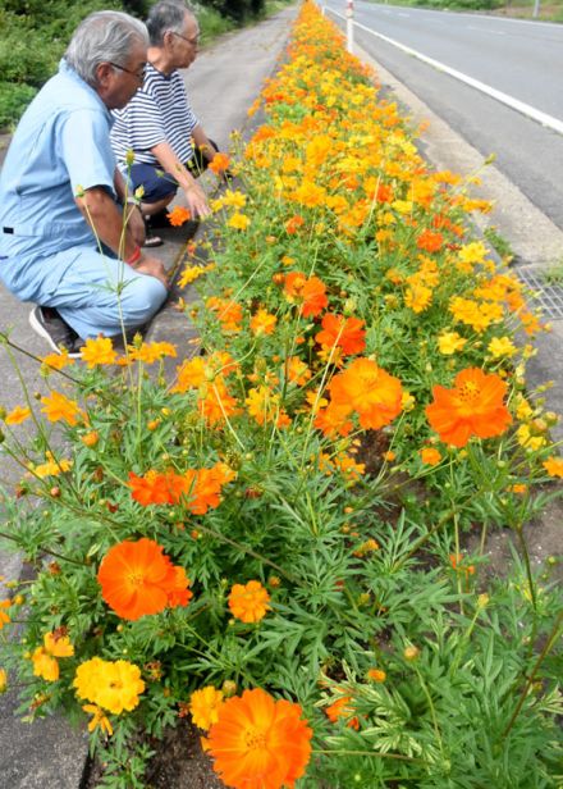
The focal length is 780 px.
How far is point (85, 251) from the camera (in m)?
2.088
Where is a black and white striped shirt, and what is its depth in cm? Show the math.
Location: (155, 119)
Edge pixels: (122, 167), (182, 78)
Span in the image = √((182 - 122)² + (167 - 78)²) = 107 px
True span ≈ 35.3 cm
Distance = focal length · true span / span in the image = 780 · 35.3 / 107 = 257.3 cm
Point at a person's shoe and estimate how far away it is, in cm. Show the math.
Location: (55, 331)
Edge pixels: (32, 309), (81, 355)
Span in the image = √((81 - 32)² + (355 - 309)²) = 67 px
True span ≈ 18.4 cm
Distance = focal length · true span / span in the image = 780 · 18.4 / 67 = 214.2 cm
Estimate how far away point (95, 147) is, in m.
1.883
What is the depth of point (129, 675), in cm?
117.2
